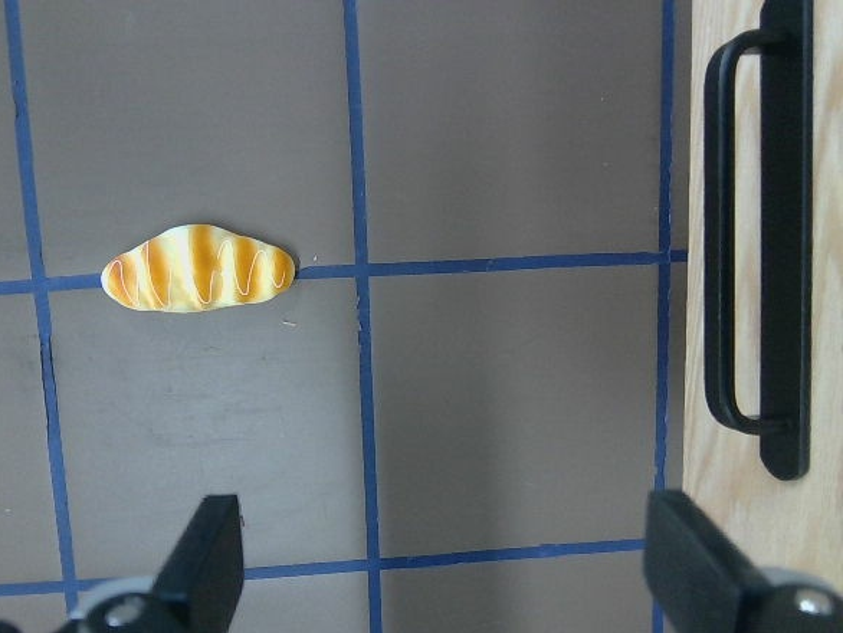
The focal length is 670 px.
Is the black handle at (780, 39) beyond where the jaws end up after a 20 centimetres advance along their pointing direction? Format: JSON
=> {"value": false}
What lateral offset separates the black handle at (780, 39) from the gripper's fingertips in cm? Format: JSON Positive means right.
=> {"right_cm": 15.1}
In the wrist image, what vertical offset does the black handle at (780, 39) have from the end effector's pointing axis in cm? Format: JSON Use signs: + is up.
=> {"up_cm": 13.9}
